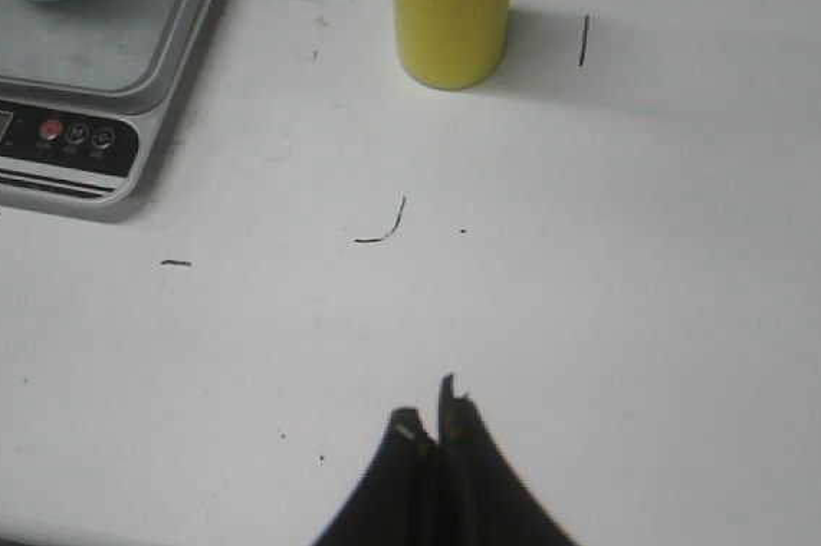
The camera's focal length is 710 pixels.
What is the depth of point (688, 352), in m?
0.34
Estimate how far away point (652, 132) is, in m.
0.39
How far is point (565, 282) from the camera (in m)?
0.36
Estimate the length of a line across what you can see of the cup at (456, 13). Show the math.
Physical span ~ 6.1 cm
Edges: (396, 13), (508, 13)
Apparent span = 508 - 396 = 112 px
